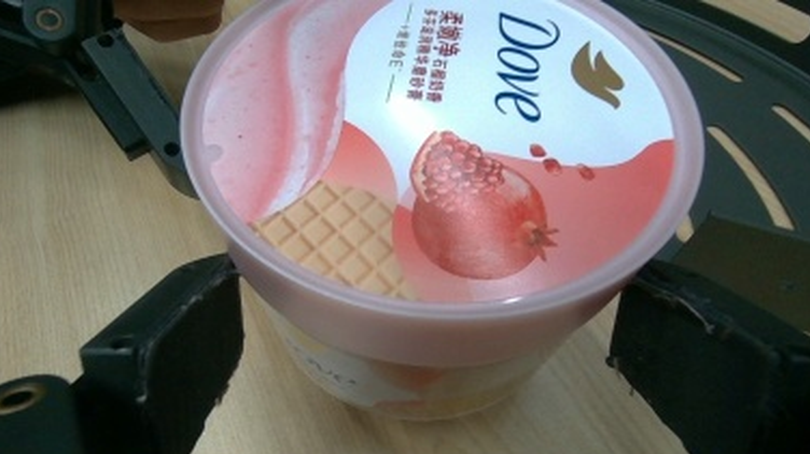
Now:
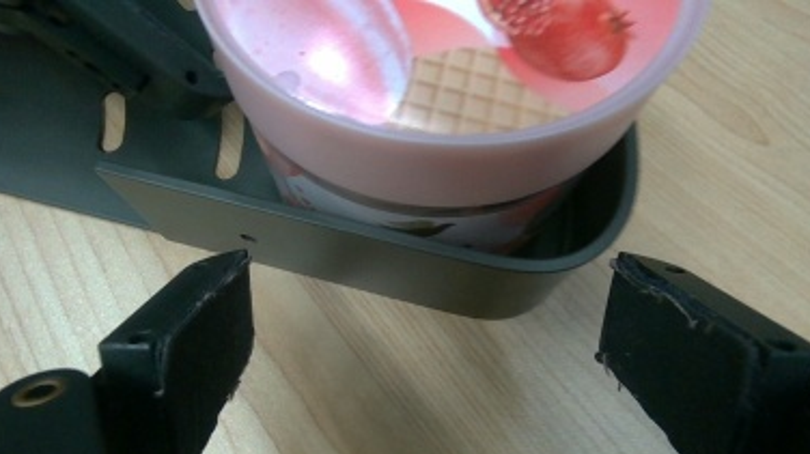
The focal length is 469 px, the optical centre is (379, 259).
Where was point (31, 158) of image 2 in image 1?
hidden
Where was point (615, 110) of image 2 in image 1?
moved
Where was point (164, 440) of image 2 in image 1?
on the gripper
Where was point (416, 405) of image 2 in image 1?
out of view
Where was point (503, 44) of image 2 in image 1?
moved
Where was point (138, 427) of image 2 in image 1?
on the gripper
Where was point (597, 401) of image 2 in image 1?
out of view
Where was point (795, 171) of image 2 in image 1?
out of view
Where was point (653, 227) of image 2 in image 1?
out of view
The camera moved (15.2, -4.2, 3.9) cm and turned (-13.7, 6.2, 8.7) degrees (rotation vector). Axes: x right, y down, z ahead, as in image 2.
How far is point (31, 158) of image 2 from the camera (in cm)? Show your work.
Same point in image 1: hidden, so can't triangulate
Depth by eye ≈ 15.1 cm
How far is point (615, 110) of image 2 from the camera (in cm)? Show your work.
Same point in image 1: it moved, so can't triangulate
Depth by eye ≈ 7.4 cm
